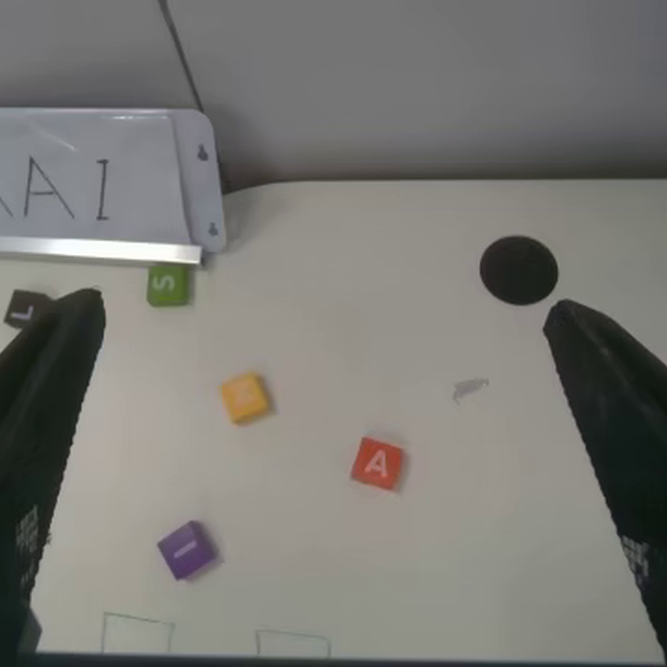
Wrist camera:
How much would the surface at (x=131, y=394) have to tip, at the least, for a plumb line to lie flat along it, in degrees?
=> 90
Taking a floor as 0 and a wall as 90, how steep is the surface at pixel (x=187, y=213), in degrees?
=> 64
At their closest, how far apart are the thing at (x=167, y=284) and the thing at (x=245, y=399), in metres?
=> 0.08
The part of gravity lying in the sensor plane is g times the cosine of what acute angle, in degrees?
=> 72
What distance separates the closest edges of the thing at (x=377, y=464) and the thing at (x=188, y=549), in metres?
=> 0.11
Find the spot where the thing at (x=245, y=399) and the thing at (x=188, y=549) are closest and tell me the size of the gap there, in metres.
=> 0.07
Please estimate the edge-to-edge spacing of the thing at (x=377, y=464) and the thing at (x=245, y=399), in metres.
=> 0.07
